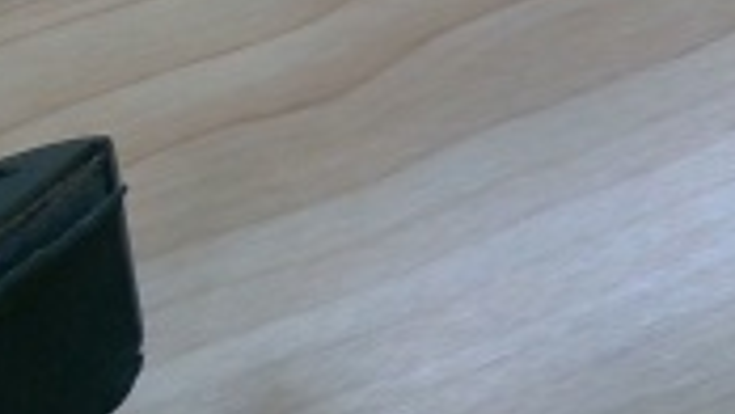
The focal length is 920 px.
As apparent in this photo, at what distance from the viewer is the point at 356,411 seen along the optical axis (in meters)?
0.121

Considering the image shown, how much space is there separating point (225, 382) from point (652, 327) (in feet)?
0.186

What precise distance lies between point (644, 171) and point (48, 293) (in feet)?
0.265

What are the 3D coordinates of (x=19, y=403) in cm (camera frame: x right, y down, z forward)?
(-2.7, 1.6, 7.9)

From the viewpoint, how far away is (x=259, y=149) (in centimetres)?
14.0

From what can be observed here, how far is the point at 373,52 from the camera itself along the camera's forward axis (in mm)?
144

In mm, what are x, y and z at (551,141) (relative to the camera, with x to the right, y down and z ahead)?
(27, -10, 132)

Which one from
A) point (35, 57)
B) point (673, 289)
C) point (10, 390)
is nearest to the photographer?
point (10, 390)

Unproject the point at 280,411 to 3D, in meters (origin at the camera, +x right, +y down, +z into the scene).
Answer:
(-0.011, 0.026, 0.123)

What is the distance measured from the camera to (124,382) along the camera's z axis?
95mm

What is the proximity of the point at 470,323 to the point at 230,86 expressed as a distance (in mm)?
53

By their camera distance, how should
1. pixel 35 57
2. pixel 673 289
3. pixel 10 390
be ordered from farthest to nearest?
pixel 35 57
pixel 673 289
pixel 10 390

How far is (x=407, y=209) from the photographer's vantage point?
0.431 feet

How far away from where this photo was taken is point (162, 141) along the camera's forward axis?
143mm

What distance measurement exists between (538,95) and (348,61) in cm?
3.0

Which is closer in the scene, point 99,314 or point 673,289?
point 99,314

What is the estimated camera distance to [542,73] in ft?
0.450

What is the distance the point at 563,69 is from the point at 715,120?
0.024 m

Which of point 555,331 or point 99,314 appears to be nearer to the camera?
point 99,314

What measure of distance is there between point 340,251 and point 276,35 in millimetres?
39

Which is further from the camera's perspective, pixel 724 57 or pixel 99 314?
pixel 724 57

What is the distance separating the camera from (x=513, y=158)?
0.433 ft

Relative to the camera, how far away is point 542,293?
4.84 inches
